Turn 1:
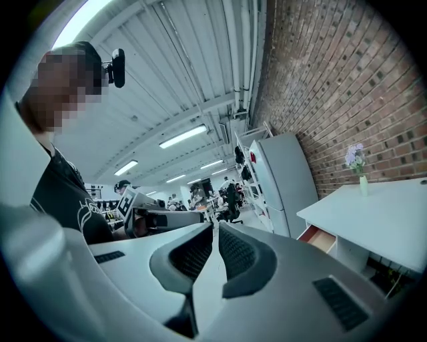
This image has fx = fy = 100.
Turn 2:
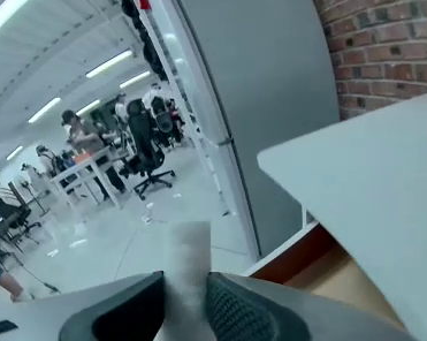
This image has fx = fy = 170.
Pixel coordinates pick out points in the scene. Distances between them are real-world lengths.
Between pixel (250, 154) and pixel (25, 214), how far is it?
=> 15.3 feet
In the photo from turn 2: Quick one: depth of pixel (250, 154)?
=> 2.2 feet
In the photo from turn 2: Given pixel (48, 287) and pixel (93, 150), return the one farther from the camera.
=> pixel (93, 150)
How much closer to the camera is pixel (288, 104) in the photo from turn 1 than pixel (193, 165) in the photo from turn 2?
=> 5.7 feet
